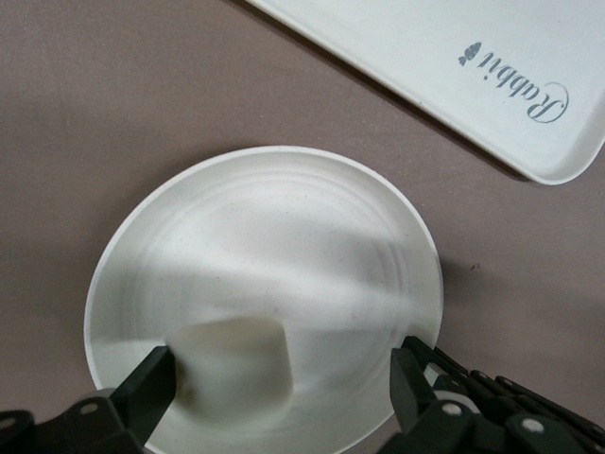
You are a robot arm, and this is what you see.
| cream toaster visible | 0. |
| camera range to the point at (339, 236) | 215 mm. |
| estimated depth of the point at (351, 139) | 208 mm. |
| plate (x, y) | (285, 235) |
